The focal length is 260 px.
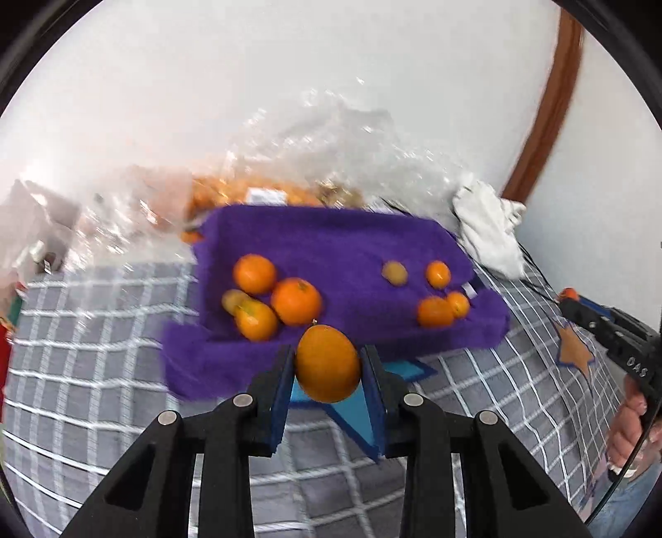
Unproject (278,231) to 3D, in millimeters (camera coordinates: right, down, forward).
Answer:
(-64, -72, 321)

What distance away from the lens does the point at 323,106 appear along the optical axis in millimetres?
337

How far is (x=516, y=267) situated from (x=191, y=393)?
0.471 m

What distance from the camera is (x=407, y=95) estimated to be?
34.8 cm

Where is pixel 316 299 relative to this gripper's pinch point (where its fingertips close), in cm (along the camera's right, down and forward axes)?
(-1.0, -2.3, 9.6)

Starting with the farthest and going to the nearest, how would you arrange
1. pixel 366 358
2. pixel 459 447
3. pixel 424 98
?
pixel 424 98 → pixel 366 358 → pixel 459 447

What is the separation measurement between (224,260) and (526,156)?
737 mm

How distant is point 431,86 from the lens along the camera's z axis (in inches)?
13.19

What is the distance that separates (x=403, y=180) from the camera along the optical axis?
42.6cm

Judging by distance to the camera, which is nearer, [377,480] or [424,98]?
[377,480]

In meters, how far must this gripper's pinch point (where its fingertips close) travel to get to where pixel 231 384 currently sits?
0.095

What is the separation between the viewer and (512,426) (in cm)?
18.8

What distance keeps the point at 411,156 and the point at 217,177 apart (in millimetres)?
323

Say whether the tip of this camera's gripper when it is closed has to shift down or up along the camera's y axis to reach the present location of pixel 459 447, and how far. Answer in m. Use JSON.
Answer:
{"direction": "down", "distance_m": 0.018}

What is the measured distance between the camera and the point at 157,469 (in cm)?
4.3

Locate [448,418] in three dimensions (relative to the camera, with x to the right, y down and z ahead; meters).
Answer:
(0.040, 0.044, 0.070)

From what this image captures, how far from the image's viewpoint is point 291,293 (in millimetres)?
218

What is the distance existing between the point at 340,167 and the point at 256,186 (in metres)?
0.144

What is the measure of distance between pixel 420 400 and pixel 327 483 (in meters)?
0.126

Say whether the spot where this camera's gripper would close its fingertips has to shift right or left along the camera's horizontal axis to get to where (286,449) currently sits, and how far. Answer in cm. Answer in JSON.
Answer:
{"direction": "left", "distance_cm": 3.0}

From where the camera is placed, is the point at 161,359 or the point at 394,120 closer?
the point at 161,359

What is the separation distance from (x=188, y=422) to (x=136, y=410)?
140 millimetres

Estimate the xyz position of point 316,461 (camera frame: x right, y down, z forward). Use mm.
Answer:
(-8, 128, 156)

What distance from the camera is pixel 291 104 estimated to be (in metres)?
0.323

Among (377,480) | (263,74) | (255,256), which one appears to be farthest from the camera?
(263,74)

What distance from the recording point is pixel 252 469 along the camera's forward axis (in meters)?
0.141

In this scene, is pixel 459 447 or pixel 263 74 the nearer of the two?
pixel 459 447
